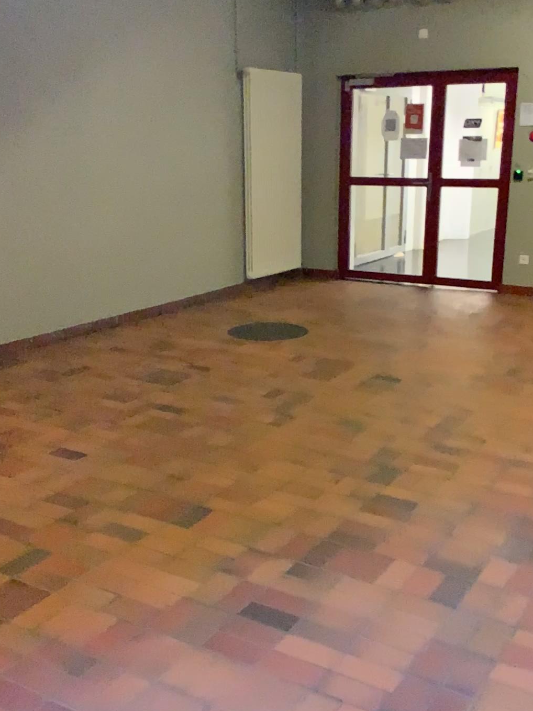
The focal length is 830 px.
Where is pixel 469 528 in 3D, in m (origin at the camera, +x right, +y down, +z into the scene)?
(0.82, 0.70, 3.33)

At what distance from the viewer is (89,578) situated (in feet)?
9.70

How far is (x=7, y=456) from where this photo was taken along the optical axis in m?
4.10

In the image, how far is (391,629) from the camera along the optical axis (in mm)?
2639

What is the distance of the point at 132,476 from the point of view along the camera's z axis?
3853mm

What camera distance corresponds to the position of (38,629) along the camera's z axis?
2647 millimetres

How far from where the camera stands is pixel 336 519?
11.2ft

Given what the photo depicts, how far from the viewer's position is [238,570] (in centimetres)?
301

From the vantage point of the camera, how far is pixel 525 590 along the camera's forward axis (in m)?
2.86

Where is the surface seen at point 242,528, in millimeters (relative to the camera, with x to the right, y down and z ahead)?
(-97, 699, 3348)

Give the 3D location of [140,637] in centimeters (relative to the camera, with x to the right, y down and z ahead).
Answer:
(-40, 89, 261)

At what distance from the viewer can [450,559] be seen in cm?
308
